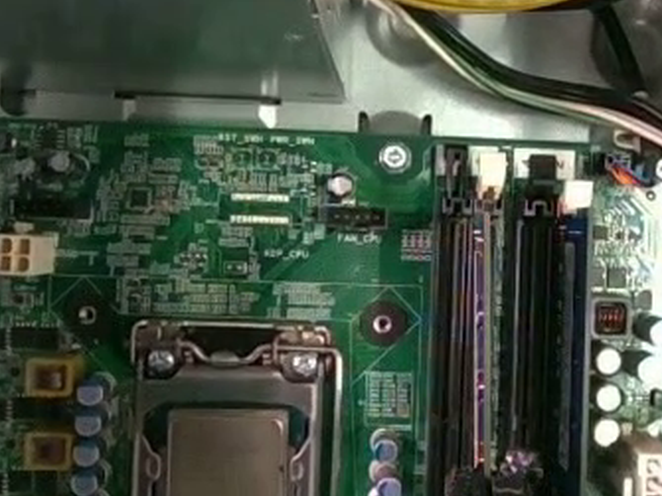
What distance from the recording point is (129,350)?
0.686ft

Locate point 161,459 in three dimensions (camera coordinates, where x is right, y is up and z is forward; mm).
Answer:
(-41, -52, 206)

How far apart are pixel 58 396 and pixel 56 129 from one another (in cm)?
6.8

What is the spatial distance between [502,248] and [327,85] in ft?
0.196

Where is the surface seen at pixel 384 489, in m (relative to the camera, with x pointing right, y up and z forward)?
(0.014, -0.062, 0.205)

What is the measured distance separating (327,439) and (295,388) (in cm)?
1.6

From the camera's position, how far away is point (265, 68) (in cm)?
16.8

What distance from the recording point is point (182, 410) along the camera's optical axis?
0.676 ft

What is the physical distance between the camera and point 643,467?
18.2cm

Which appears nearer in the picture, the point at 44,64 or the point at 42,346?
the point at 44,64

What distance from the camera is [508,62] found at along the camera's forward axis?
212mm

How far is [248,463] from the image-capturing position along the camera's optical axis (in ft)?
0.671

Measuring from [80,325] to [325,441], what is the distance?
0.228 feet

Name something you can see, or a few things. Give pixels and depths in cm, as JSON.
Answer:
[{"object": "CPU socket", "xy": [226, 471], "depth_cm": 20.5}]

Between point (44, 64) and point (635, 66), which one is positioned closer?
point (44, 64)

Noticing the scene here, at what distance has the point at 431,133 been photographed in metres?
0.214

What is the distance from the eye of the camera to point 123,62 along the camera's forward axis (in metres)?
0.171
